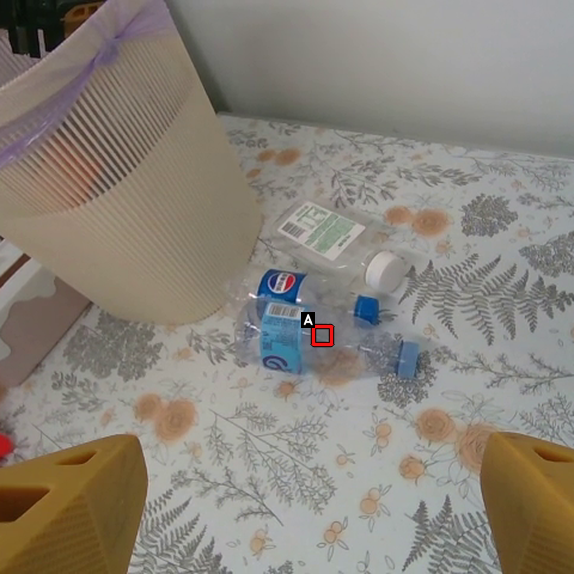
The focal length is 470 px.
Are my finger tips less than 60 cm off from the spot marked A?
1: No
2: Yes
2: Yes
